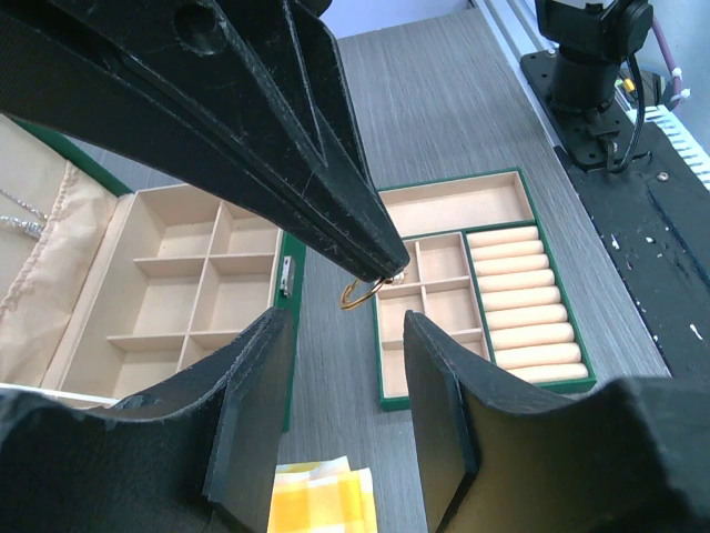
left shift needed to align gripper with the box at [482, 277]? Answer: nope
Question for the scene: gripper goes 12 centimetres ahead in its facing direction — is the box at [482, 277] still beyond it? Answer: yep
